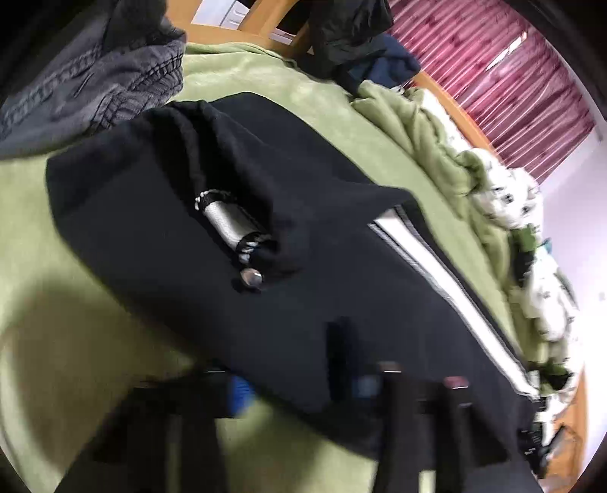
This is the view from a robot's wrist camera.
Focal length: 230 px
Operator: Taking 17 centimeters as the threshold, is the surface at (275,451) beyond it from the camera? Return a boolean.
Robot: False
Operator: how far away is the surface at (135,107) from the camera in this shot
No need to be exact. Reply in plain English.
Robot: Around 11 centimeters.
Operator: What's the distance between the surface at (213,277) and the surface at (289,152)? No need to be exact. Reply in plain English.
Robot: Straight line: 12 centimeters.
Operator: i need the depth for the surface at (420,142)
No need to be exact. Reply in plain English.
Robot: It's about 49 centimeters away.
